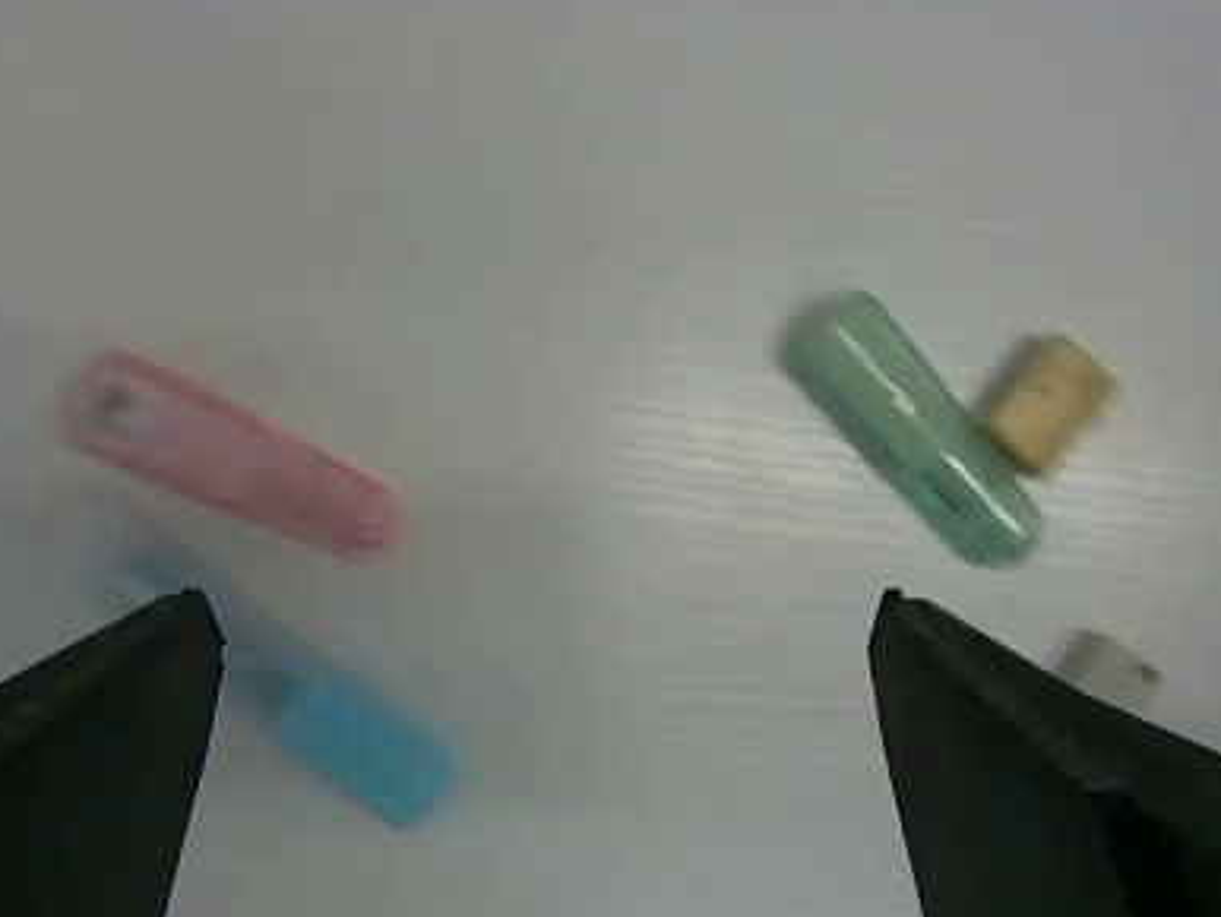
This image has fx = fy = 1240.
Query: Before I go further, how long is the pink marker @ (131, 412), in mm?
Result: 89
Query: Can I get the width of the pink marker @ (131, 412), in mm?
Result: 24
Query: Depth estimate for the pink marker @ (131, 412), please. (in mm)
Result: 304
